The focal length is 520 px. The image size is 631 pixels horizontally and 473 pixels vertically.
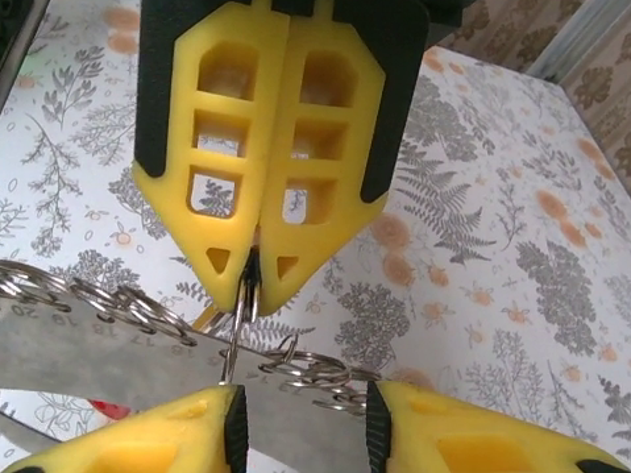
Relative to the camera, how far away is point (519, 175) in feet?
1.95

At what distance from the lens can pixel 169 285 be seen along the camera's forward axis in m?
0.34

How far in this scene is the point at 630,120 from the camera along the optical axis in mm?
727

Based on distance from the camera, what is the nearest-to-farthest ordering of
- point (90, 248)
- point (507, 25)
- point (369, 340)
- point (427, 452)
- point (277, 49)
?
point (427, 452) → point (277, 49) → point (90, 248) → point (369, 340) → point (507, 25)

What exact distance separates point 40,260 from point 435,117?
1.476 ft

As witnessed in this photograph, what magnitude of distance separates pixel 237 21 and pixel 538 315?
446mm

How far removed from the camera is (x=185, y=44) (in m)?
0.09

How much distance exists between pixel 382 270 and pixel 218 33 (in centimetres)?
35.0

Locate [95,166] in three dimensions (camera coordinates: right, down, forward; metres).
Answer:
(-0.164, -0.052, 0.377)

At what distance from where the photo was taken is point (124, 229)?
35.5cm

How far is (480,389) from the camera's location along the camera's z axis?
393 millimetres

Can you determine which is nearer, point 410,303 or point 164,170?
point 164,170

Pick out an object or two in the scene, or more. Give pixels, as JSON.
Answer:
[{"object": "strip", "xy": [74, 357]}]

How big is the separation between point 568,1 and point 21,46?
75.5cm

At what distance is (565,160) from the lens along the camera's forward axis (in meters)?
0.66

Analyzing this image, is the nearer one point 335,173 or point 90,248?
point 335,173

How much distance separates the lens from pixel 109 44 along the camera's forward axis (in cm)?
46.1

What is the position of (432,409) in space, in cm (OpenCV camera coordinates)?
(1.8, 2.6, 8.0)
